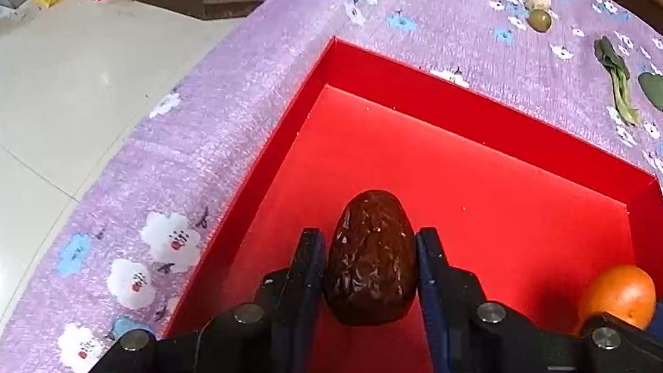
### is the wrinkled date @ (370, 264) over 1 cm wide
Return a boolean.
true

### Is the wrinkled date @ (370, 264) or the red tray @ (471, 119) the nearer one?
Comparing the wrinkled date @ (370, 264) and the red tray @ (471, 119), the smaller distance from the camera belongs to the wrinkled date.

